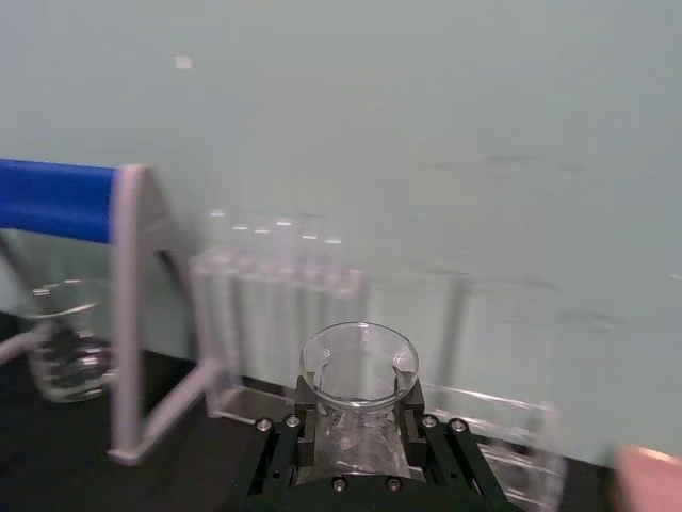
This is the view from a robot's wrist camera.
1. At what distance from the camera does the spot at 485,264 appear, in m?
0.376 m.
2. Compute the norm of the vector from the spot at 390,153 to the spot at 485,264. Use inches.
5.1 in.
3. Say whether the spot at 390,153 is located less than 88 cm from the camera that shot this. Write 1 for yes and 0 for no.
1
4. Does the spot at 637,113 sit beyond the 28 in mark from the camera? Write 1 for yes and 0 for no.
0
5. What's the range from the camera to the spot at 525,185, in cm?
34.1 cm.
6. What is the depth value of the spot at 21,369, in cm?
53.3 cm.
